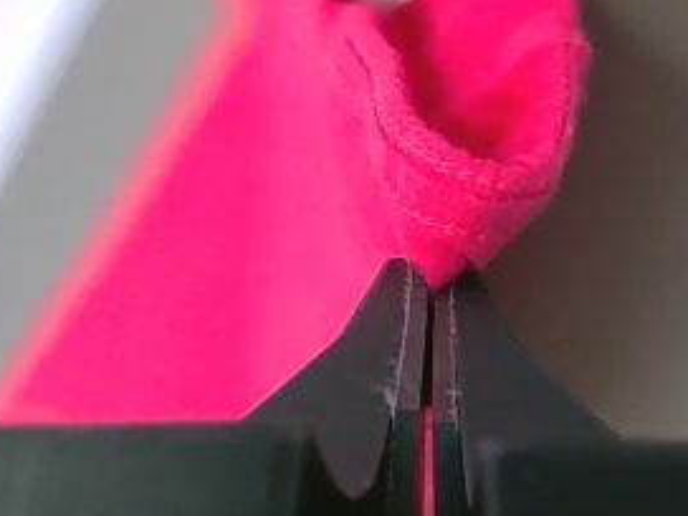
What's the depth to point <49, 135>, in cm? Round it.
65 centimetres
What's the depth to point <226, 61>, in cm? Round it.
47 centimetres
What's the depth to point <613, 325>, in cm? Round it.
32 centimetres
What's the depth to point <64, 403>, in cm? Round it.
54 centimetres
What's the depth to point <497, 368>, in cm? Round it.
10 centimetres
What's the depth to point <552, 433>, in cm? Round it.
8 centimetres
